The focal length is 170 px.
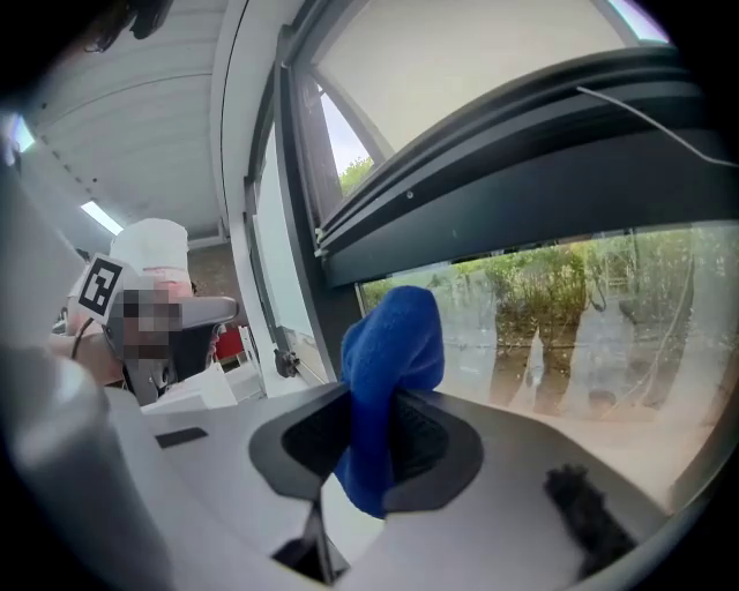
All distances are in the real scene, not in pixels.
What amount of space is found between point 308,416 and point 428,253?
176mm

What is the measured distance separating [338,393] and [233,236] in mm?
3165

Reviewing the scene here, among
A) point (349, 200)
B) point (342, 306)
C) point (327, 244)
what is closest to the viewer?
point (349, 200)

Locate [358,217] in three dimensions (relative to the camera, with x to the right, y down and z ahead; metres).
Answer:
(-0.018, -0.108, 0.225)

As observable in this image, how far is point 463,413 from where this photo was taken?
0.200ft

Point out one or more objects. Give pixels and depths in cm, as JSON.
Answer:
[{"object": "cloth", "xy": [392, 359], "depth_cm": 9.0}]

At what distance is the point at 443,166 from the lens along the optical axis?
0.12 m

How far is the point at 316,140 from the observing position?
36.2 centimetres

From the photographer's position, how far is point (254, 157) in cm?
130.3

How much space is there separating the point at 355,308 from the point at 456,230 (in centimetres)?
33.4

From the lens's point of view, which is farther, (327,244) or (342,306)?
(342,306)

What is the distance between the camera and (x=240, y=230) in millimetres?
2266

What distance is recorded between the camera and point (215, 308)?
0.515 feet

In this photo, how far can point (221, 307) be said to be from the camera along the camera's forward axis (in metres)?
0.16

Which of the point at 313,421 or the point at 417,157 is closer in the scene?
the point at 313,421

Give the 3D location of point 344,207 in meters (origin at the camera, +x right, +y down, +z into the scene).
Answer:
(-0.043, -0.141, 0.254)

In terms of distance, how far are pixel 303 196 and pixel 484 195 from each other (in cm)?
38.4

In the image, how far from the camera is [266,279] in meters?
1.64
